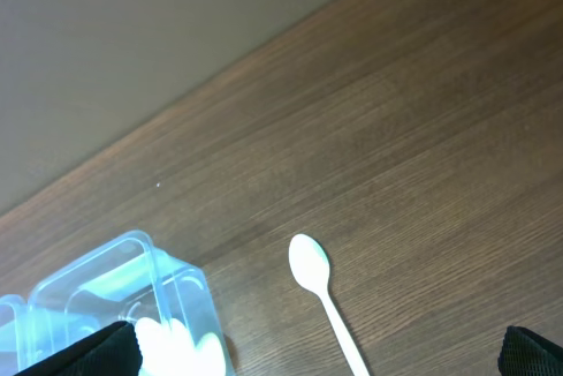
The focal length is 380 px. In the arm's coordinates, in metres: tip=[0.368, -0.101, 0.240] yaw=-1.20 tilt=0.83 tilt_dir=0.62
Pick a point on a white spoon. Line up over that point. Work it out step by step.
White spoon: pixel (307, 258)
Spot straight below the gripper: (394, 348)
Offset right in the picture ≈ -0.080 m
Offset up in the picture ≈ 0.082 m
Picture right, in the arm's axes = (cos(yaw), sin(yaw)) = (cos(-1.20), sin(-1.20)) = (0.362, -0.932)
Picture up, in the arm's axes = (-sin(yaw), cos(yaw)) = (0.932, 0.362)
Move = offset right × picture right + offset up × picture up = -0.080 × (0.362, -0.932) + 0.082 × (0.932, 0.362) = (0.047, 0.104) m
Target = tip + move = (0.368, -0.101) + (0.047, 0.104) = (0.415, 0.003) m
Distance to move = √(0.047² + 0.104²) = 0.114 m
Lined up before moving (within 0.02 m)? 0.114 ≥ 0.02, so no
